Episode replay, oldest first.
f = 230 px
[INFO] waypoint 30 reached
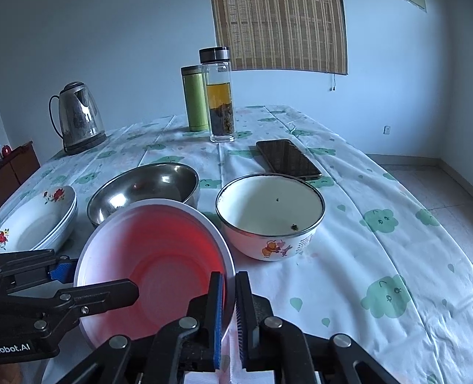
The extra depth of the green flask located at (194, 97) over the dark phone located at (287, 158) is 6.4 inches.
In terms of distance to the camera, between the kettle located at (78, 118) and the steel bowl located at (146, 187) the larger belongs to the kettle.
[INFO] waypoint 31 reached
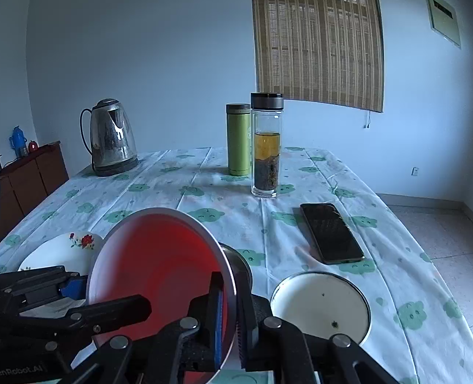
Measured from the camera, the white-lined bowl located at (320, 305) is 9.0 inches away.
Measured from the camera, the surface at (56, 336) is 2.6 inches away.
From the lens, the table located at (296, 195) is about 19.2 inches away.
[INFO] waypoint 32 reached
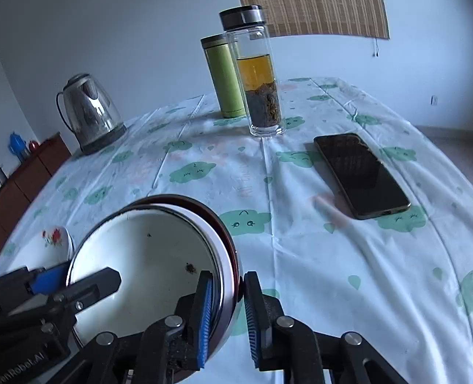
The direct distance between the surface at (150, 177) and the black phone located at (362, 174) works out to 12.2 inches.
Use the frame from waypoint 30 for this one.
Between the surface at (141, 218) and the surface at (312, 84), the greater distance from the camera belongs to the surface at (312, 84).
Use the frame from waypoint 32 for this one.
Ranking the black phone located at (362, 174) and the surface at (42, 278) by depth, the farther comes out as the black phone located at (362, 174).
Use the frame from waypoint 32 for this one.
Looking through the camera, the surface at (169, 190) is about 12.1 inches away.
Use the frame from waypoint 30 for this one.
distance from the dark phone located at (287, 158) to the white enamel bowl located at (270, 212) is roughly 6.3 inches
